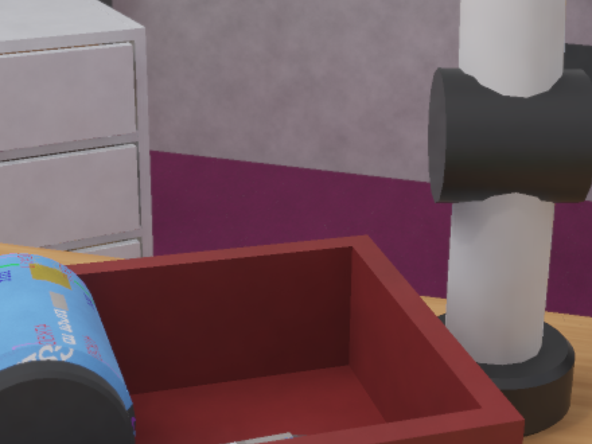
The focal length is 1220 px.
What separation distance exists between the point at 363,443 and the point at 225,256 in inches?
7.47

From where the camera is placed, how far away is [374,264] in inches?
24.83

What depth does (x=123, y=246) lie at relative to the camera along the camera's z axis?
1.680m

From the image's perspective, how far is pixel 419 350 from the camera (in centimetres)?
56.6

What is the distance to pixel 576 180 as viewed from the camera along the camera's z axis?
57.2 cm

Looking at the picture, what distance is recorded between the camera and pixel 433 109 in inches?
23.77

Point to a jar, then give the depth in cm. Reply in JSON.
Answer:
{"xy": [24, 377], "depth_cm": 46.1}

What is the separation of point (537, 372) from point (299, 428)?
12.3 centimetres

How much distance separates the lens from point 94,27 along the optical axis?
5.230 feet

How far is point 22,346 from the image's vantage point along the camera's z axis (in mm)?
479

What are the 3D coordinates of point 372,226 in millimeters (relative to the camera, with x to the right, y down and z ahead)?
(177, 11, 2831)

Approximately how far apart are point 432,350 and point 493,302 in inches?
2.66

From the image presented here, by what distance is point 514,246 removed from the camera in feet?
1.935

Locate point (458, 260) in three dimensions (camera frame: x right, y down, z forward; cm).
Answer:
(8.1, 1.9, 60.9)
